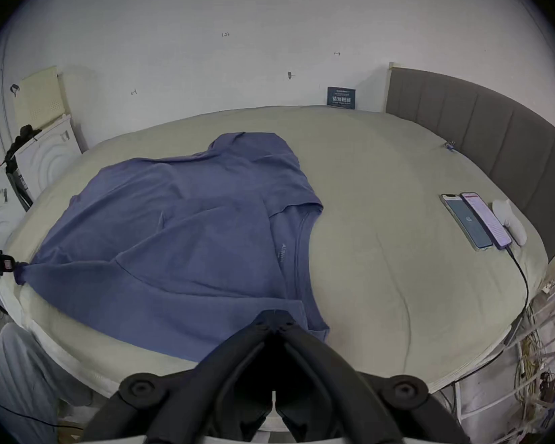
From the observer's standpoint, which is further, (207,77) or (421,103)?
(207,77)

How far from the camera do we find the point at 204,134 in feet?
1.888

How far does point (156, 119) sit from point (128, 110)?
23.8 cm

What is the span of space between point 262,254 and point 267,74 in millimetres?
1063

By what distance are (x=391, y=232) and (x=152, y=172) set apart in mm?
475

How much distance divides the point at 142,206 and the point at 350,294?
13.79 inches

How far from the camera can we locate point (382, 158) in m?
0.396

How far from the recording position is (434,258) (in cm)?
20.4

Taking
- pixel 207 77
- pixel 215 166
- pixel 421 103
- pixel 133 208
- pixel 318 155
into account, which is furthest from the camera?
pixel 207 77

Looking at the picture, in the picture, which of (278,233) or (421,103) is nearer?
(278,233)

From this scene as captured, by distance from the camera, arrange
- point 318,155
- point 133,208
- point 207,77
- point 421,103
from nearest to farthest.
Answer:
1. point 133,208
2. point 318,155
3. point 421,103
4. point 207,77

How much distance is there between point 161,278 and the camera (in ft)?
0.627

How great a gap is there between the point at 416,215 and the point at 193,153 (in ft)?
1.694

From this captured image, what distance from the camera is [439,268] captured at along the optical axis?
19.2 cm

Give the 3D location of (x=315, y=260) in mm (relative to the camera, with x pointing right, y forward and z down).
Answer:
(44, 217, 45)

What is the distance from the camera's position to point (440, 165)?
1.229 feet

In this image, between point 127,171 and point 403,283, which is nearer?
point 403,283

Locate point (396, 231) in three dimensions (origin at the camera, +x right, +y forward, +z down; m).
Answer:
(0.173, 0.242, 0.012)

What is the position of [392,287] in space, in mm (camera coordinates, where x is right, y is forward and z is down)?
(130, 184, 73)

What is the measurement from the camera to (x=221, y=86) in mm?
874

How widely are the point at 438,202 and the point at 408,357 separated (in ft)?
0.961

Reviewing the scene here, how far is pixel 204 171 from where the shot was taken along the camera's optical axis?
14.23 inches

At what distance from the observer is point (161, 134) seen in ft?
2.288
